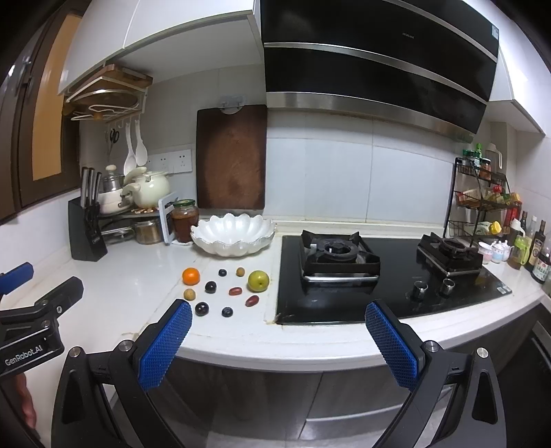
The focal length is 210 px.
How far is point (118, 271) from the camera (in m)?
0.510
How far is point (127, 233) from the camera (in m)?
0.763
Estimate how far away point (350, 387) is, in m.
0.361
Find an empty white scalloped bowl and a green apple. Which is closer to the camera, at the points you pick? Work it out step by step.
Empty white scalloped bowl: at (234, 234), depth ≈ 77.3 cm
Green apple: at (258, 281), depth ≈ 45.6 cm
Depths: 45.6 < 77.3
Closer to the camera: green apple
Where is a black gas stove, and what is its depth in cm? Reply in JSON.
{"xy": [379, 272], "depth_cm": 50.0}
